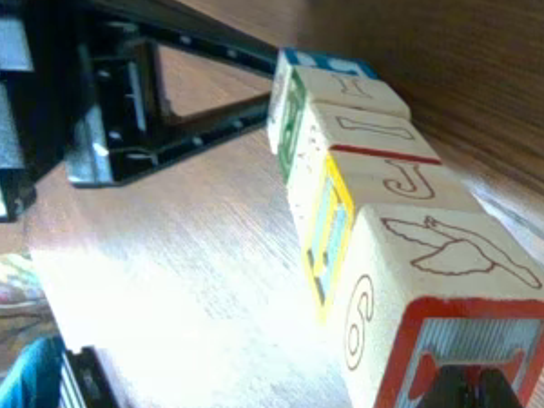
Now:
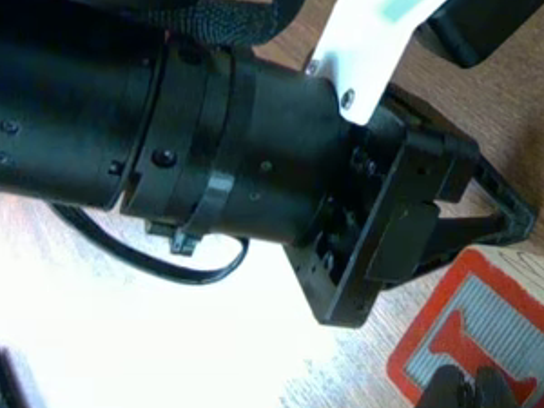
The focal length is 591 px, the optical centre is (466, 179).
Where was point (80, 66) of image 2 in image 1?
out of view
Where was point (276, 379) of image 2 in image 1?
[201, 294]
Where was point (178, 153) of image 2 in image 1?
out of view
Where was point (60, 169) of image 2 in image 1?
moved
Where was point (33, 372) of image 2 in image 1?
[106, 356]
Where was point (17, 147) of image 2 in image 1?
out of view
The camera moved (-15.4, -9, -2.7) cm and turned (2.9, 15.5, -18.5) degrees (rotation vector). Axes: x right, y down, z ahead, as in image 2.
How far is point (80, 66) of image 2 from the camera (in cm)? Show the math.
Match in image 1: out of view, so can't triangulate
Depth ~ 14.1 cm
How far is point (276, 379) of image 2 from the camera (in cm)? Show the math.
Match in image 1: (201, 294)
Lens distortion: small
Corrected for the turn = (201, 294) rotated by (-2.9, -15.5, 18.5) degrees = (-60, 212)
Parallax in x = -60 - 276 = -336 px
Pixels from centre = -60 - 466 = -526 px
Depth = (focal length * move right - pixels from centre * move ahead) / parallax = (591 * (-15.4) - (-526) * (-2.7)) / (-336) = (-9101.4 - 1420.2) / (-336) = -10521.6 / (-336) = 31.3 cm
